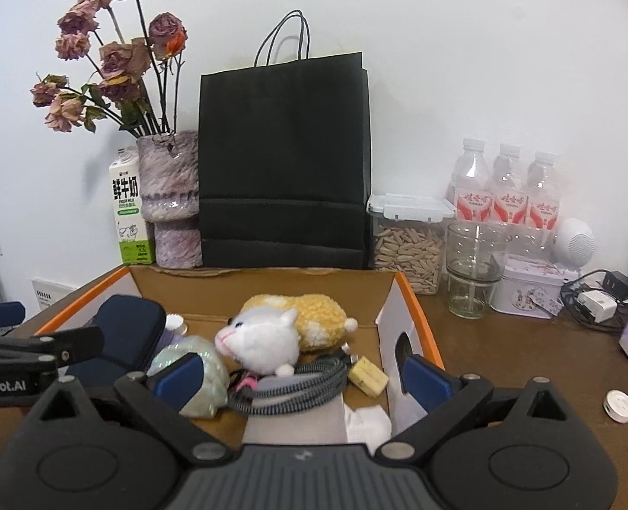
> Please verify whether the lens is less than 15 cm from the small yellow block at pixel (x=368, y=374).
Nope
> Figure out whether the tin at pixel (x=529, y=288) or the navy case at pixel (x=126, y=331) is nearer the camera.
The navy case is closest.
> Measure how far the seed jar at pixel (x=407, y=241) and the orange-rimmed cardboard box at pixel (x=427, y=331) are from each other.
Roughly 21.0 cm in a straight line.
